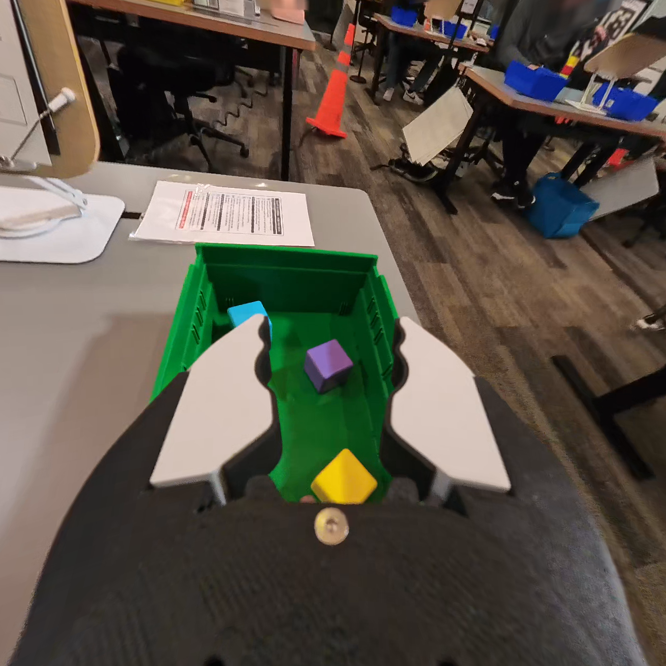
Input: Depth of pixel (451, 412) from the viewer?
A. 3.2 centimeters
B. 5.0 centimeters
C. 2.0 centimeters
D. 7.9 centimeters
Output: D
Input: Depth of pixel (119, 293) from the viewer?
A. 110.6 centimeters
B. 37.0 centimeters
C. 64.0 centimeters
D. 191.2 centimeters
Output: B
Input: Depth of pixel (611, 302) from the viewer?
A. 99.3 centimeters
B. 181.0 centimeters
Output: B
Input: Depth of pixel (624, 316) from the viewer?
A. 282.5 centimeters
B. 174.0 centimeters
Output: B
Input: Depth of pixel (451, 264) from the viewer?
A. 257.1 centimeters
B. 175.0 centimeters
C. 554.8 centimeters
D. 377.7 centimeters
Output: B
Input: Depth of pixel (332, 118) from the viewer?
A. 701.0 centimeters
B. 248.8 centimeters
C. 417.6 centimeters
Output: B
